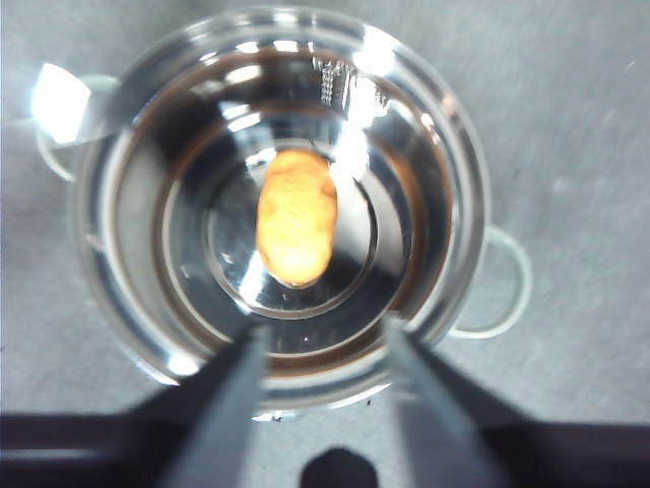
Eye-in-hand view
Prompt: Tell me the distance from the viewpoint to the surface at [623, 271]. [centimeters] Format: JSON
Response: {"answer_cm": 41.1}

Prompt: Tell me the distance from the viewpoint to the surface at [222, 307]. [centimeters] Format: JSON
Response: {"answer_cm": 35.6}

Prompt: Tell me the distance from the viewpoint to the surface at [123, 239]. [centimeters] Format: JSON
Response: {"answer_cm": 28.1}

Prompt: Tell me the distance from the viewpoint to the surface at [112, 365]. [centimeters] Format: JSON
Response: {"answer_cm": 37.5}

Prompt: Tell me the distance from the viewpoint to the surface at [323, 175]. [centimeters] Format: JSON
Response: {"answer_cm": 31.6}

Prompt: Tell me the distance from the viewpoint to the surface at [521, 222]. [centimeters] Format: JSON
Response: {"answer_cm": 41.5}

